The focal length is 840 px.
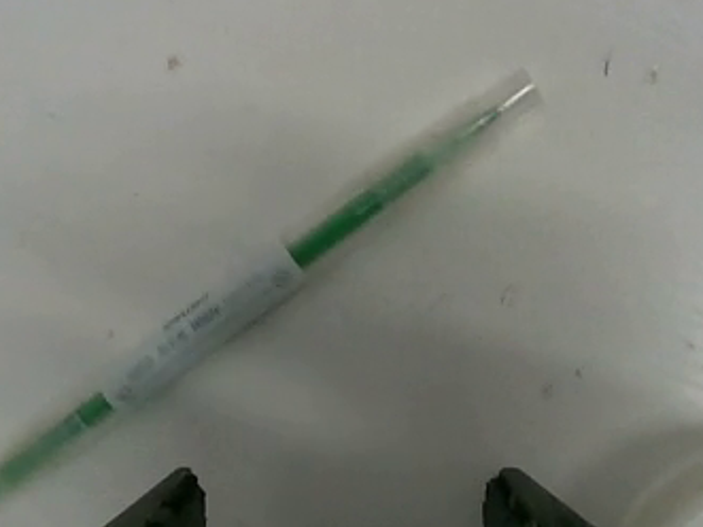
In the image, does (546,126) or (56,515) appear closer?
(546,126)

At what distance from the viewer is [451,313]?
154mm

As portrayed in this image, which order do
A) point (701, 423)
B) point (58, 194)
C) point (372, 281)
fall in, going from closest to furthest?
point (701, 423) < point (372, 281) < point (58, 194)

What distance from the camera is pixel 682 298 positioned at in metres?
0.142

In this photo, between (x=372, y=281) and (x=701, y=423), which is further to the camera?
(x=372, y=281)

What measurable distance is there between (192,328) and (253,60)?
5.5cm

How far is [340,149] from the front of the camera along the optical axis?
164 mm

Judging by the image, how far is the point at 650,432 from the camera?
14.1cm

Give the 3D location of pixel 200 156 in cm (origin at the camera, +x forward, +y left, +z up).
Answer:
(17.3, 3.1, 2.1)

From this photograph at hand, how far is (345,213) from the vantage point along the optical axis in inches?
6.39

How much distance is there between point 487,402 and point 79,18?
0.392 ft

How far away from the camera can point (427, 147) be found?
159 mm

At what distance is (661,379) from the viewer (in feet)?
0.464

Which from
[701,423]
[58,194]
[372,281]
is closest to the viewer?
[701,423]

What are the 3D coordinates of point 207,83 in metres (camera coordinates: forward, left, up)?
(0.175, 0.029, 0.036)

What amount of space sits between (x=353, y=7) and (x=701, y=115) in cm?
6.8

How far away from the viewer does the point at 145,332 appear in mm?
172

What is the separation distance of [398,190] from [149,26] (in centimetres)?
6.5

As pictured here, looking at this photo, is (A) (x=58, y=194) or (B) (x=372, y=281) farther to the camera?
(A) (x=58, y=194)

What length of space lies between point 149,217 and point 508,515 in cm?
9.5

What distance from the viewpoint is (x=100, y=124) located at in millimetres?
181

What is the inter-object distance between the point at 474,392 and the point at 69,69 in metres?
0.111

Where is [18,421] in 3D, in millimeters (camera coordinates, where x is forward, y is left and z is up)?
(179, 73, -34)
